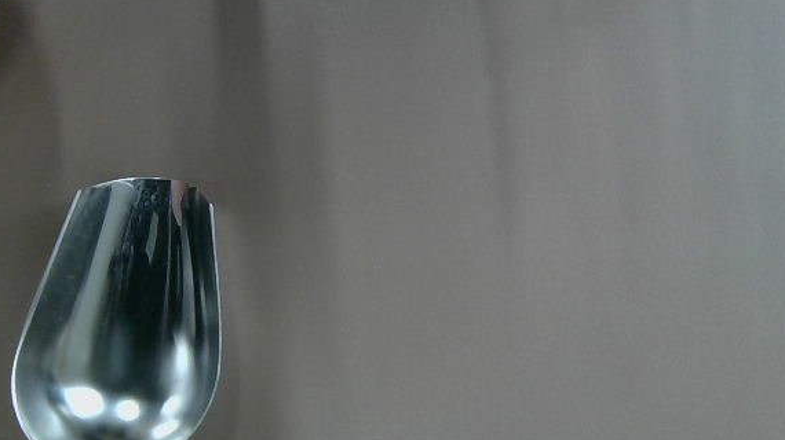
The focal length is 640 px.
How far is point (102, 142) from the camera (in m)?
0.347
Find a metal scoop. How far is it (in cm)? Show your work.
Position in the image: (119, 355)
Edges: (22, 334), (213, 392)
Size in the image = sqrt((213 - 22)^2 + (392 - 334)^2) = 200 px
Actual size ≈ 9.4 cm
Distance = focal length * actual size / size in the image = 640 * 9.4 / 200 = 30.1 cm
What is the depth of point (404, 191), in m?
0.353
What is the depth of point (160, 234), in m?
0.326
